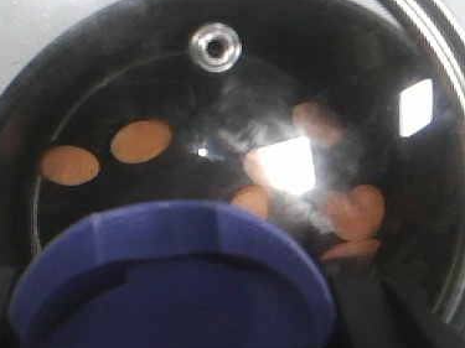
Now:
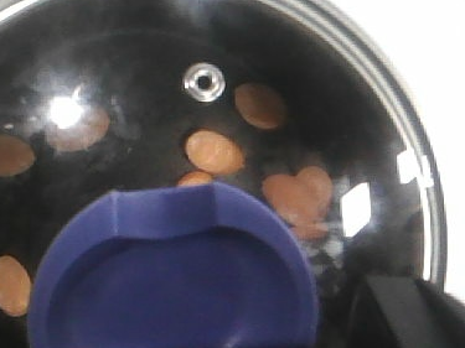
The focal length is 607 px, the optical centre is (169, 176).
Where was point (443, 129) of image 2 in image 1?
out of view
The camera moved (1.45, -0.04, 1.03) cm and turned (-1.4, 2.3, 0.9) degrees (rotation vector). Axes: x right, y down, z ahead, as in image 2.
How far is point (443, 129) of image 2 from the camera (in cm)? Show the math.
Same point in image 1: out of view, so can't triangulate
Estimated depth ≈ 27.5 cm
